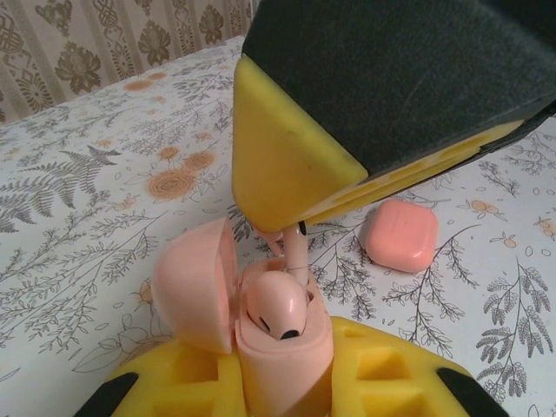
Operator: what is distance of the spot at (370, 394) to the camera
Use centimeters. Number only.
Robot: 5.6
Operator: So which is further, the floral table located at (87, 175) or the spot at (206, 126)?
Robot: spot at (206, 126)
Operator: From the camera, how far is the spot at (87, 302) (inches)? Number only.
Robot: 8.5
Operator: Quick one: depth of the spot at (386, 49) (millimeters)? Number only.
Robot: 55
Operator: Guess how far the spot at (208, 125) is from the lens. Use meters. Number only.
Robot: 0.395
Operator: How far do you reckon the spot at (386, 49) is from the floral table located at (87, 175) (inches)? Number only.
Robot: 13.4
